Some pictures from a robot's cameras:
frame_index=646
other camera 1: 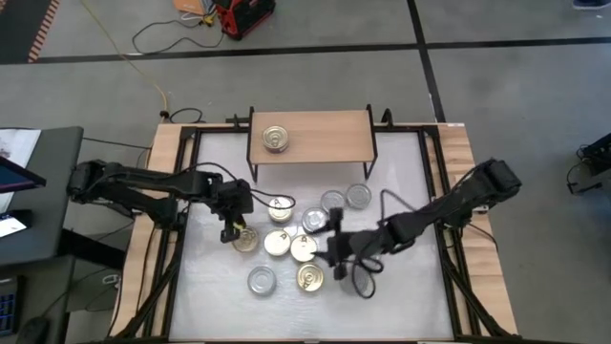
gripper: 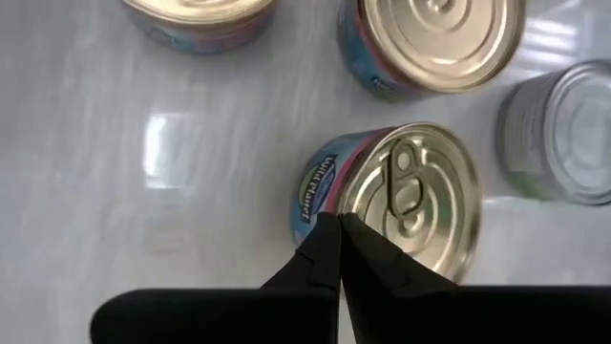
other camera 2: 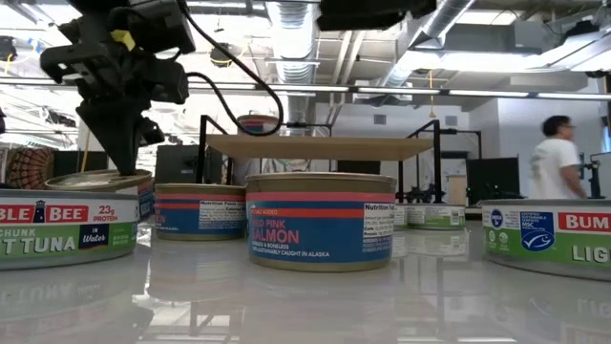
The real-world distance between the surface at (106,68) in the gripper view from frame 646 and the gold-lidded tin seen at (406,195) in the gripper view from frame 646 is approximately 0.150 m.
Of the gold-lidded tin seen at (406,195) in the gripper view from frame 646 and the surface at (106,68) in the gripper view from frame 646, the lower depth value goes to the gold-lidded tin seen at (406,195) in the gripper view from frame 646.
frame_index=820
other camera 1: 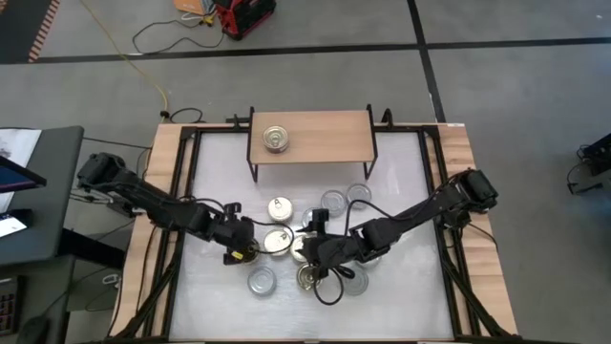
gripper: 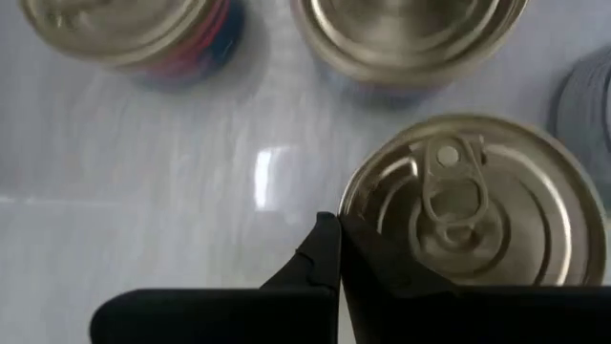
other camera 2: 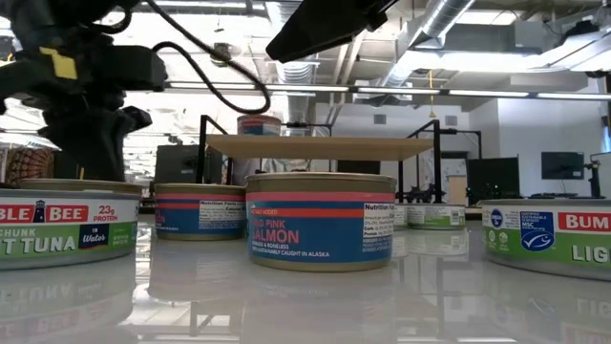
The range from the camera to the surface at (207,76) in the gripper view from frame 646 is 0.159 m.
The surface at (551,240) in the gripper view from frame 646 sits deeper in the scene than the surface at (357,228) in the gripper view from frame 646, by 0.130 m.
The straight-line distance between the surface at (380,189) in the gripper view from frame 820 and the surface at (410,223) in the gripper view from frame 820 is 0.017 m.
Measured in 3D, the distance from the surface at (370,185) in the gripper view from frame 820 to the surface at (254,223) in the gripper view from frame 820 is 0.059 m.
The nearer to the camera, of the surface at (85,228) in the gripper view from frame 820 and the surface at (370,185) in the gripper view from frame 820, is the surface at (370,185) in the gripper view from frame 820.
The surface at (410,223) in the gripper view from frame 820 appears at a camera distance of 0.115 m.
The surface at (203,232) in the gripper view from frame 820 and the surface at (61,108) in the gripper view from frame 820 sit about 0.094 m from each other.
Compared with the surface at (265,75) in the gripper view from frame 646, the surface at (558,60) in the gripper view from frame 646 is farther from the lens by 0.051 m.
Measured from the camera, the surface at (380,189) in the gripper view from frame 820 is 0.116 m away.
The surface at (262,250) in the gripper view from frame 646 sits 0.169 m from the camera.
